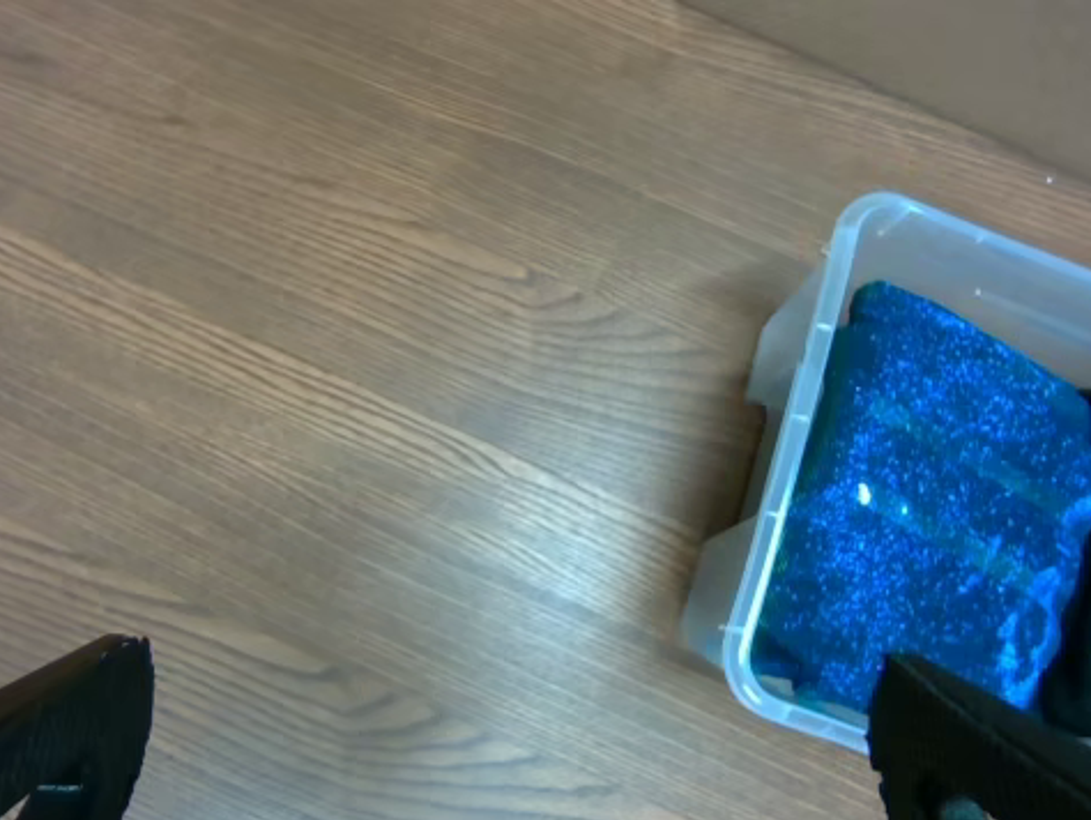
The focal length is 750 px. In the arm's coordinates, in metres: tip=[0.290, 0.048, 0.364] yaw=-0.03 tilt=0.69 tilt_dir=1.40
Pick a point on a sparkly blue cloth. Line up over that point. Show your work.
Sparkly blue cloth: at (951, 496)
Where the gripper would land: (433, 611)
Offset right in the picture ≈ 0.251 m
Offset up in the picture ≈ 0.060 m
Picture right, in the arm's axes = (cos(yaw), sin(yaw)) = (cos(-0.03), sin(-0.03)) = (1.000, -0.030)
Picture up, in the arm's axes = (-sin(yaw), cos(yaw)) = (0.030, 1.000)
Move = offset right × picture right + offset up × picture up = 0.251 × (1.000, -0.030) + 0.060 × (0.030, 1.000) = (0.253, 0.052) m
Target = tip + move = (0.290, 0.048) + (0.253, 0.052) = (0.543, 0.100) m
Length of the move = √(0.253² + 0.052²) = 0.258 m
Lined up before moving (within 0.02 m)? 0.258 ≥ 0.02, so no
